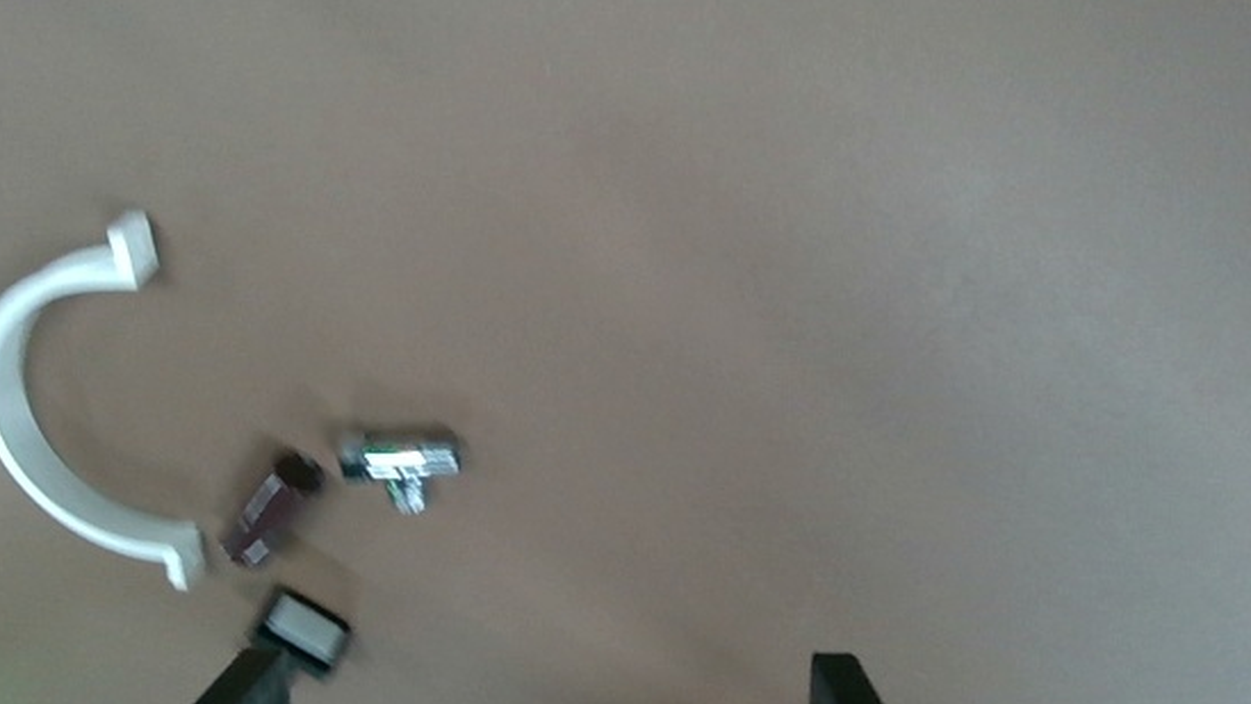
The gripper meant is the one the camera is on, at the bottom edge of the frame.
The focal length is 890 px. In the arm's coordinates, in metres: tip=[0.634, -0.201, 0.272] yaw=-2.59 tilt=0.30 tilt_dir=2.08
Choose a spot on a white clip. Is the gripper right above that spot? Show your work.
White clip: at (3, 390)
Going straight down, the gripper lands at: (588, 275)
Error right in the image ~ -0.295 m
Error up in the image ~ -0.054 m
Image right, in the arm's axes = (cos(yaw), sin(yaw)) = (cos(-2.59), sin(-2.59)) = (-0.852, -0.524)
Image up, in the arm's axes = (-sin(yaw), cos(yaw)) = (0.524, -0.852)
Move = error right * image right + error up * image up = -0.295 * (-0.852, -0.524) + (-0.054) * (0.524, -0.852) = (0.223, 0.201) m
Goal = tip + move = (0.634, -0.201) + (0.223, 0.201) = (0.857, 0.000) m
Distance to move = sqrt(0.223**2 + 0.201**2) = 0.300 m
Lined up (within 0.02 m)? 0.300 >= 0.02, so no
